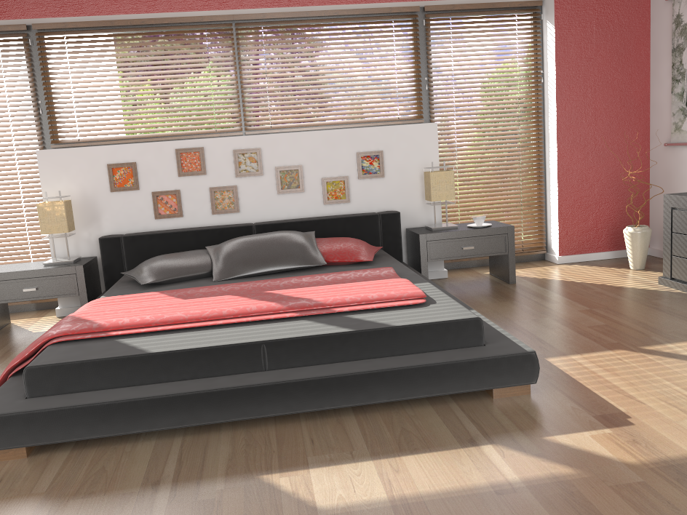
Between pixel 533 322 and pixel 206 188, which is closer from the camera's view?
pixel 533 322

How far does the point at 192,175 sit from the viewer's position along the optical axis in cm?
467

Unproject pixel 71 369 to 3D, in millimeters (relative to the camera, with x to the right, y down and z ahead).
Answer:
(-1055, 436, 2500)

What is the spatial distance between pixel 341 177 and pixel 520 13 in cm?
201

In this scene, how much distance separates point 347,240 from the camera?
4307mm

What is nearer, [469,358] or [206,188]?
[469,358]

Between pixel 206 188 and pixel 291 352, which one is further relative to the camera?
pixel 206 188

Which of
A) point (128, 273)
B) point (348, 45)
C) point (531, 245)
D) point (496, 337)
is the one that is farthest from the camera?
point (531, 245)

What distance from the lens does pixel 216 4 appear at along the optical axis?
4625 mm

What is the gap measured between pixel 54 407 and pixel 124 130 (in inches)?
118

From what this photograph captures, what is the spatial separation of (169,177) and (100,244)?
677 mm

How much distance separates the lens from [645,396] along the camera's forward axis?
2.55 metres

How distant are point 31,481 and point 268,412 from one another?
84 centimetres

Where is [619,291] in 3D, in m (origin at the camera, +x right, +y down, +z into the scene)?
(1.81, 0.22, 4.24)

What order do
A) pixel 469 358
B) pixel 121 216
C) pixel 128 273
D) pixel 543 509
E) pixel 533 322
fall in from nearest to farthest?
1. pixel 543 509
2. pixel 469 358
3. pixel 533 322
4. pixel 128 273
5. pixel 121 216

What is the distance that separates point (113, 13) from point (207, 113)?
93 centimetres

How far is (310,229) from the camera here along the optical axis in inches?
184

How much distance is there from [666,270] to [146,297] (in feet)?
10.9

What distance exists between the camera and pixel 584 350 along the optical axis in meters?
3.13

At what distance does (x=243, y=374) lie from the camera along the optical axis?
8.45ft

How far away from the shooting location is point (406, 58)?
5051 mm

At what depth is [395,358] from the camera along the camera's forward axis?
8.68 ft

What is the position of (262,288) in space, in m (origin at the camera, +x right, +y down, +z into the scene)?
(-0.44, 0.17, 3.50)
